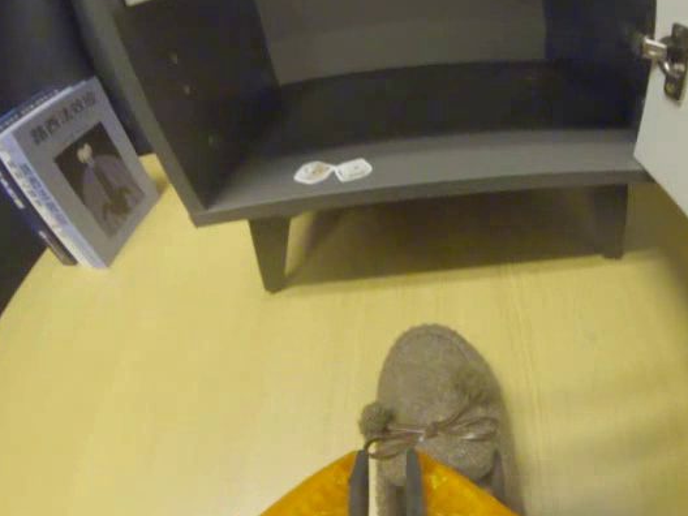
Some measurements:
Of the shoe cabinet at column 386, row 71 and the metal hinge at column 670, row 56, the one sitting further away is the shoe cabinet.
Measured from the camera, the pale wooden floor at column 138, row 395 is 17.8 cm away.
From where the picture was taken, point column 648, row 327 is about 15.2 cm away.
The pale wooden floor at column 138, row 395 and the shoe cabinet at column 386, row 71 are 28.0 cm apart.
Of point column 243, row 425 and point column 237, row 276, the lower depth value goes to point column 243, row 425.
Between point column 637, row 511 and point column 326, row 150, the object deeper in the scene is point column 326, row 150.
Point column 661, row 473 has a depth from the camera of 10.2 cm.
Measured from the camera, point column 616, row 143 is 14.9 cm away.
